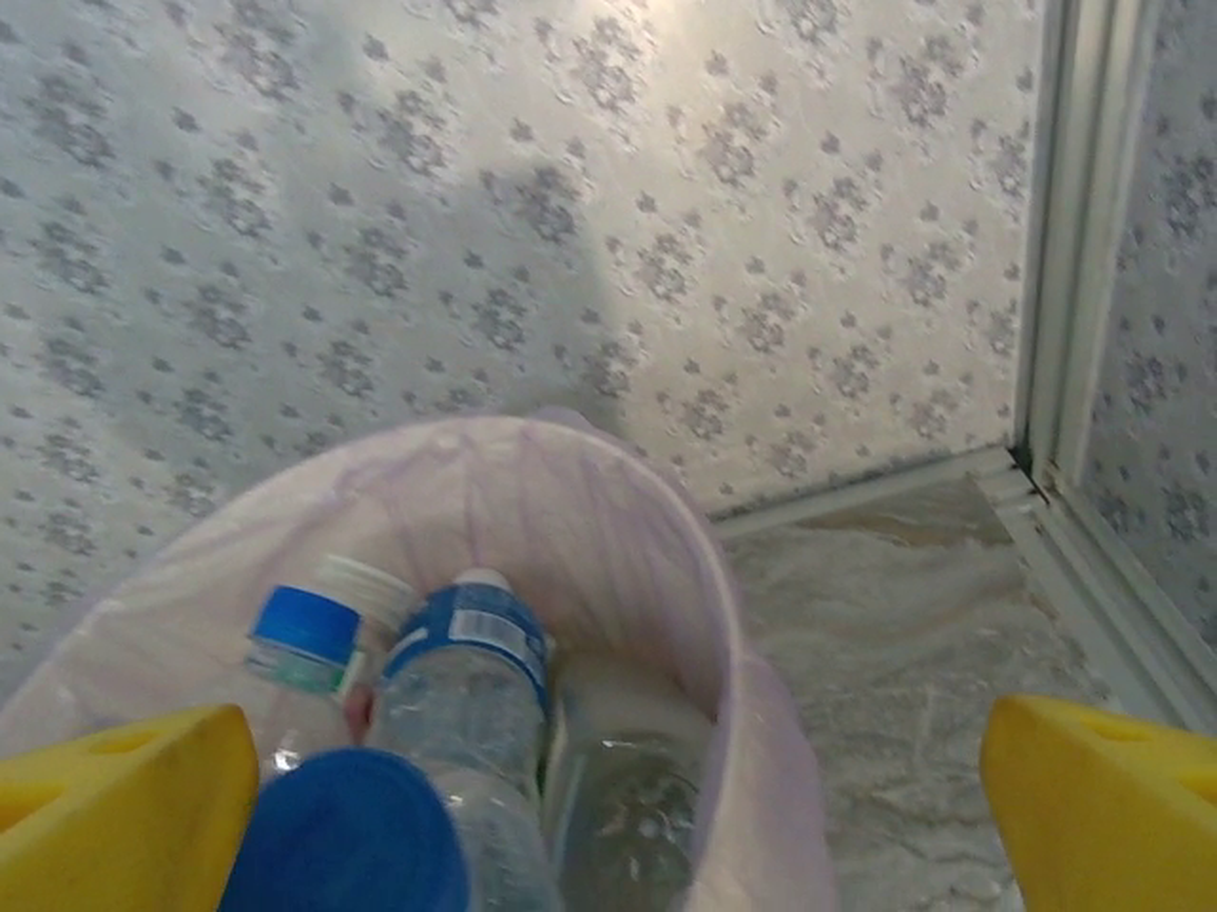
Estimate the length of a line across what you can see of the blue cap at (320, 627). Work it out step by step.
Actual size ≈ 3.2 cm
Edge pixels: (262, 609), (353, 637)
Size in the image = √((353 - 262)² + (637 - 609)²) = 95 px
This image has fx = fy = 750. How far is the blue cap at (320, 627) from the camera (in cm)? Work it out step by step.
Distance from the camera = focal length · actual size / size in the image = 750 · 3.2 / 95 = 25.3 cm
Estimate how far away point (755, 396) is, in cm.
56.6
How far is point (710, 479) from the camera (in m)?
0.617
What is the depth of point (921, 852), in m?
0.405
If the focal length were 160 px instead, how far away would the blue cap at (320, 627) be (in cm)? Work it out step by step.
Distance from the camera = focal length · actual size / size in the image = 160 · 3.2 / 95 = 5.4 cm
